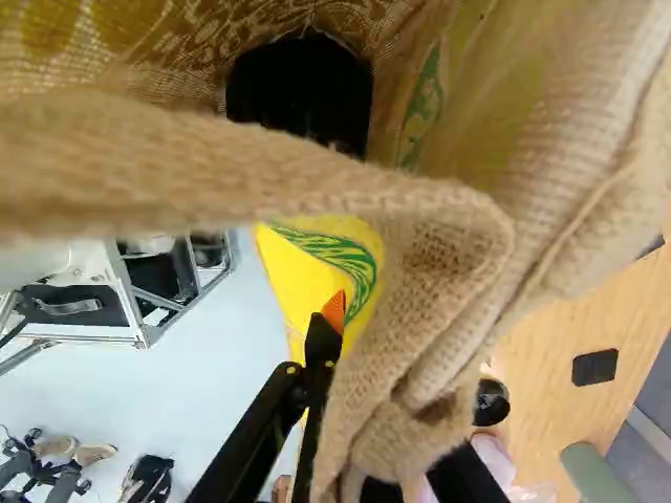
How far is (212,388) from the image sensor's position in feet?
4.365

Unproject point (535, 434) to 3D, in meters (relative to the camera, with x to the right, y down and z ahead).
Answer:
(0.344, 0.317, 0.449)

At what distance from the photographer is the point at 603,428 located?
0.442 meters

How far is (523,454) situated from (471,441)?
0.143m

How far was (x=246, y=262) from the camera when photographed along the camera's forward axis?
107.4cm

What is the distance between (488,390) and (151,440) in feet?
6.584

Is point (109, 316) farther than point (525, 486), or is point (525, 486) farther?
point (109, 316)

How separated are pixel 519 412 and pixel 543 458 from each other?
150 millimetres

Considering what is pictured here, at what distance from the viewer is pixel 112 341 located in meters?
0.600

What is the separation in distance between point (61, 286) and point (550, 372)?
1.015 metres

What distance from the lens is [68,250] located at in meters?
0.502

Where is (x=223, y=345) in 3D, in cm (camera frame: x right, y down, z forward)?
(-59.8, 41.5, 123.0)

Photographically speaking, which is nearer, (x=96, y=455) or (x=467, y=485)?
(x=467, y=485)

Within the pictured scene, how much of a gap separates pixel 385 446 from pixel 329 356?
0.154 feet

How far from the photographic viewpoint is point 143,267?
0.659 meters

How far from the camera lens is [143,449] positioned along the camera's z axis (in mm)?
1535

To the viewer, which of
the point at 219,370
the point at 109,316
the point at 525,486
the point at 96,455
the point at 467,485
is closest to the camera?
the point at 467,485

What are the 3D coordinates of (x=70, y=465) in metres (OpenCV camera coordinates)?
(-1.733, 1.294, 1.482)

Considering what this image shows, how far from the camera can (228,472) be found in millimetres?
83

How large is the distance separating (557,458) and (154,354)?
159.2 centimetres

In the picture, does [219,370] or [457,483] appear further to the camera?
[219,370]

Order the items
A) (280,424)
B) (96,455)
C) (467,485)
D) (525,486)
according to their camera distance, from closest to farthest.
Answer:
(467,485) < (280,424) < (525,486) < (96,455)

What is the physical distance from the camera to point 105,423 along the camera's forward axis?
4.806ft
